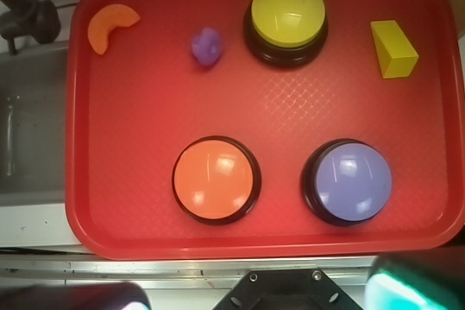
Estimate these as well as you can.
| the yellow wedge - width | 3.4 cm |
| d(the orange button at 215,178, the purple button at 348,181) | 11.8 cm |
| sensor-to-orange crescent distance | 28.1 cm |
